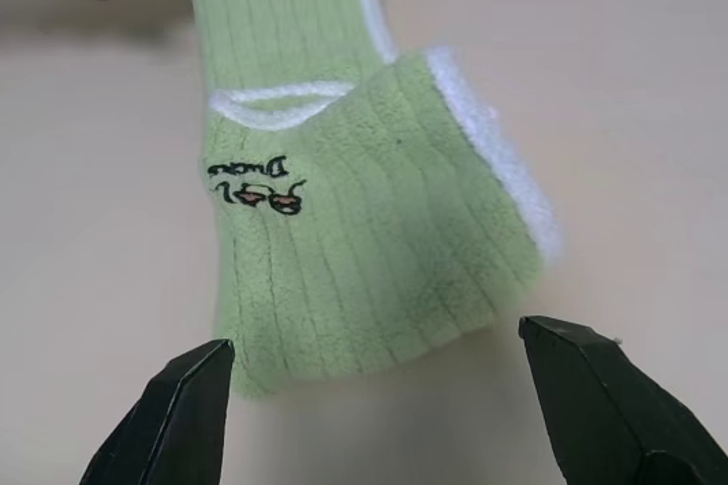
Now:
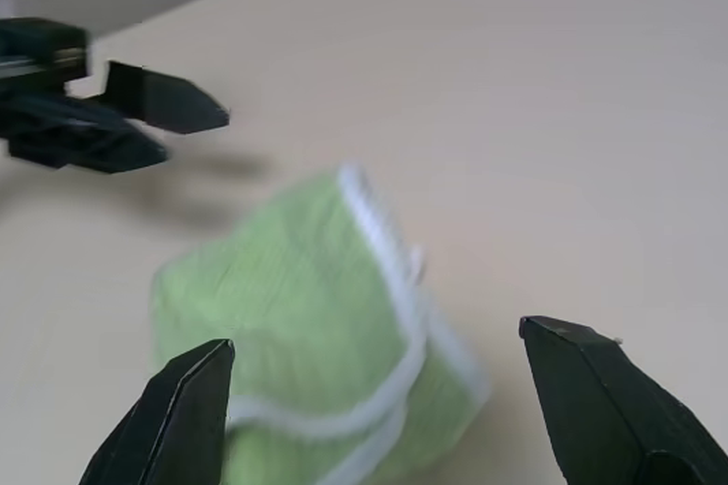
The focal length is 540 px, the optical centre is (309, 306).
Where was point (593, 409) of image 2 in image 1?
on the gripper
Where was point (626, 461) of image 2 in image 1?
on the gripper
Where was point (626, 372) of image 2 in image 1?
on the gripper
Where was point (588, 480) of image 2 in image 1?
on the gripper
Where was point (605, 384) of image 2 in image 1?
on the gripper
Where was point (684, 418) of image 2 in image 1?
on the gripper
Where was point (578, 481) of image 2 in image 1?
on the gripper
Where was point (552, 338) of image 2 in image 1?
on the gripper
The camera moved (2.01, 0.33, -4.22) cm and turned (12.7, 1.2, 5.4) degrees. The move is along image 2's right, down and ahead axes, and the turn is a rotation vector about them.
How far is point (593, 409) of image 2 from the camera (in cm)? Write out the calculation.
Same point in image 1: it moves with the camera, so can't triangulate
Estimated depth: about 9.1 cm
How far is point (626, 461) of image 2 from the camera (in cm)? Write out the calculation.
Same point in image 1: it moves with the camera, so can't triangulate
Estimated depth: about 8.0 cm
